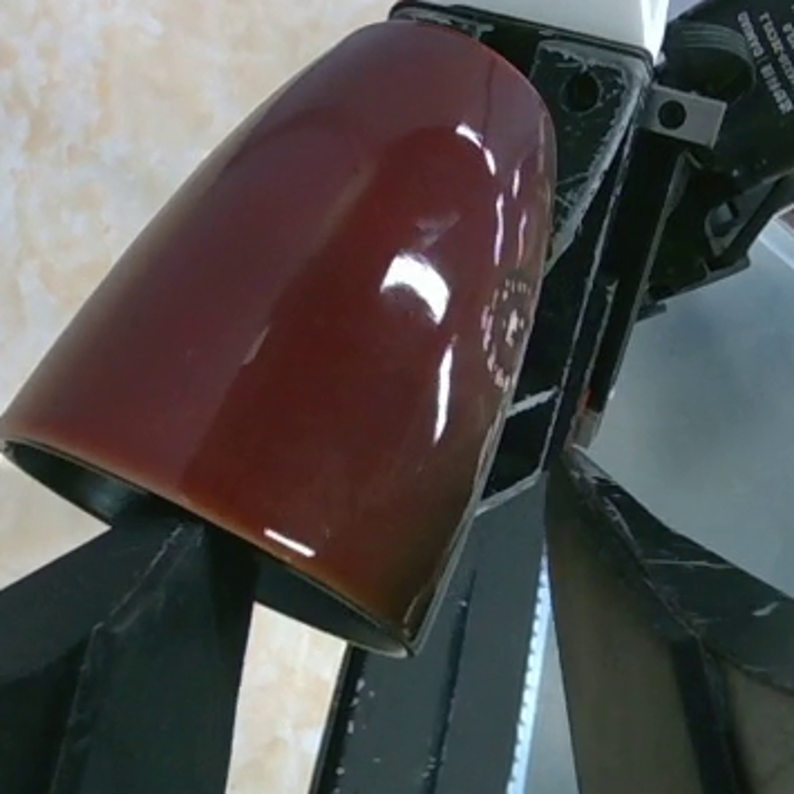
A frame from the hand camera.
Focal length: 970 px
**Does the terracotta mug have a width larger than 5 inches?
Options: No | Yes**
No

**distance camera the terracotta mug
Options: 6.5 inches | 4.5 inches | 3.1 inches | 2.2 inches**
4.5 inches

